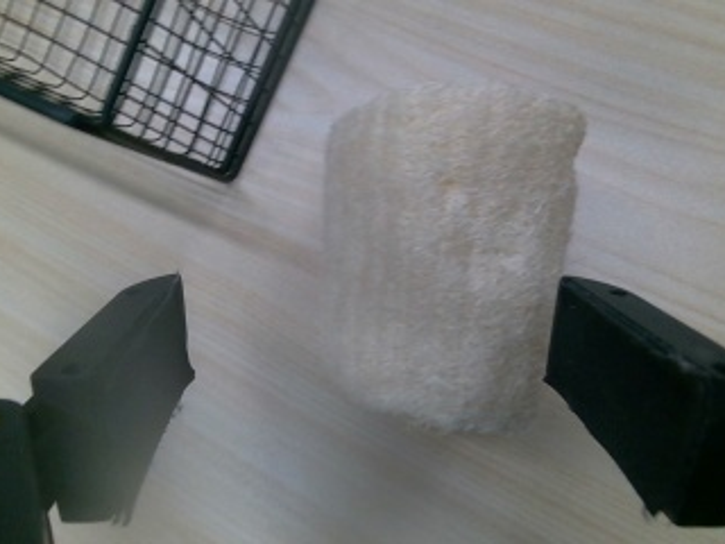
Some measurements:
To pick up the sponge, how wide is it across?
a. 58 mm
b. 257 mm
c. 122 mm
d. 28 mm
a. 58 mm
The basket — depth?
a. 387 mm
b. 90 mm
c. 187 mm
c. 187 mm
